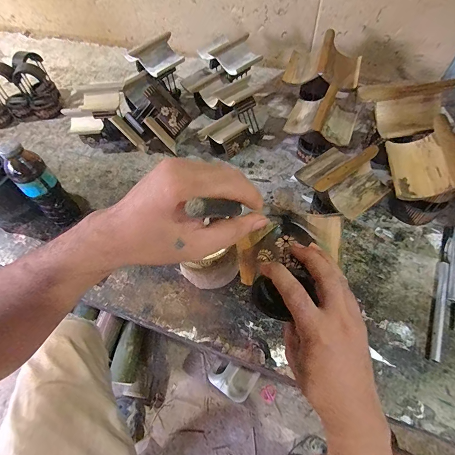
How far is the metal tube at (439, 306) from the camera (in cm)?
45.1
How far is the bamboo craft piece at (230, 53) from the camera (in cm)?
66.1
